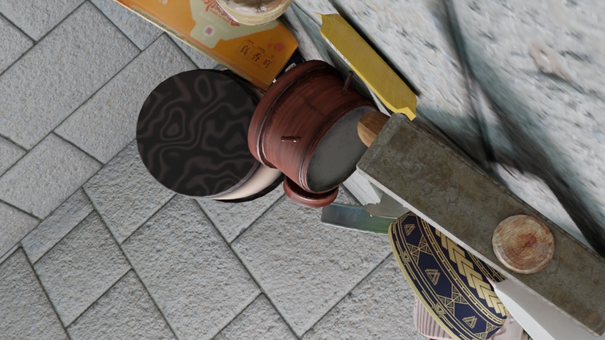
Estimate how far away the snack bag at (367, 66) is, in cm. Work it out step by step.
Opposite edges: (319, 13), (414, 118)
Actual size ≈ 9.7 cm
Size in pixels = sqrt((414 - 319)^2 + (118 - 13)^2) = 142 px
Focal length ≈ 680 px
Distance = focal length * actual size / size in pixels = 680 * 9.7 / 142 = 46.5 cm
